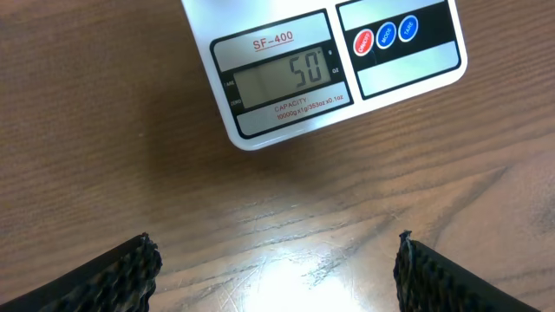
### What vertical offset, in the gripper frame, lies between the scale at pixel 313,61 and the gripper's approach axis?
[1] up by 51mm [2] down by 51mm
[1] up by 51mm

### How far are the fingers' ends from the display at pixel 296,73?
[1] 99mm [2] 181mm
[1] 99mm

### Tell me if the scale at pixel 313,61 is further right than the fingers.
[1] Yes [2] No
[1] Yes

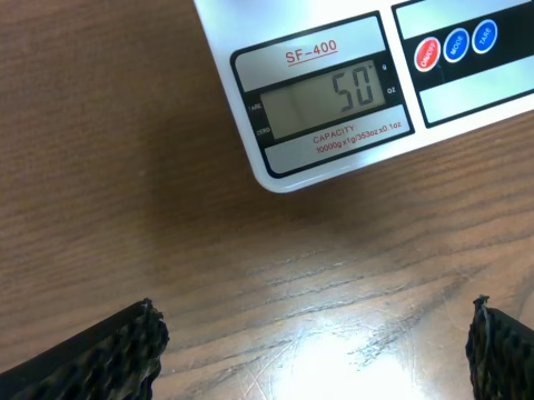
### What vertical offset, in the gripper frame, lies between the display at pixel 340,93 and the gripper's approach axis?
[1] up by 45mm [2] down by 45mm
[1] up by 45mm

### How far are the fingers' ends from the scale at pixel 359,79?
[1] 106mm [2] 180mm
[1] 106mm

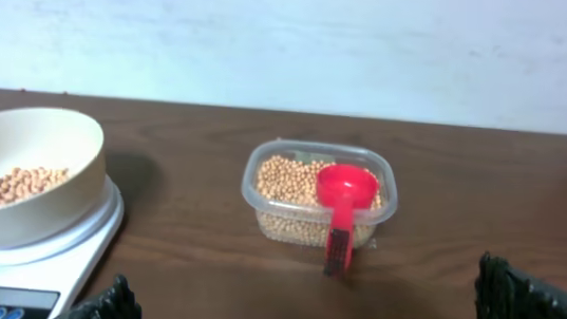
### How far are the fingers' ends from the scale at pixel 22,281?
[1] 571mm [2] 319mm
[2] 319mm

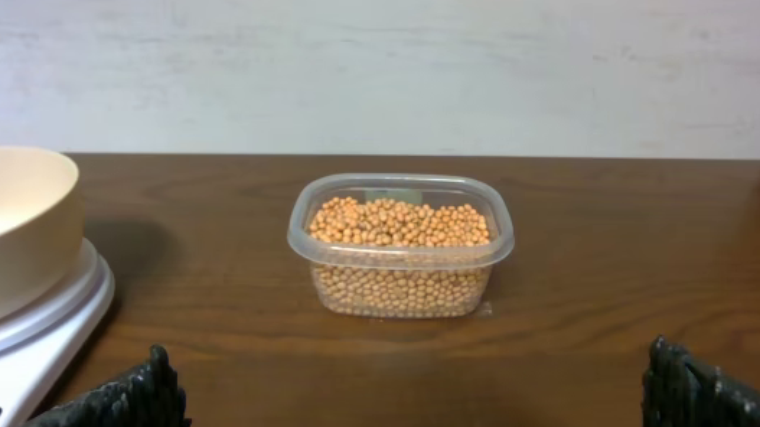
### How far are the fingers' ends from the scale at pixel 9,357?
[1] 303mm [2] 87mm [3] 47mm [4] 162mm
[1] 303mm

